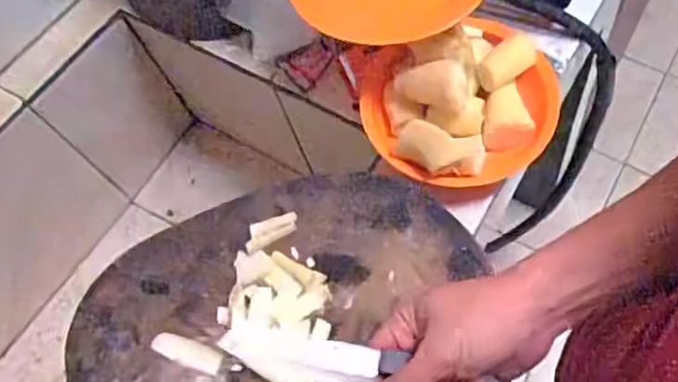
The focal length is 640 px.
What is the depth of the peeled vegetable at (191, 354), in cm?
54.6
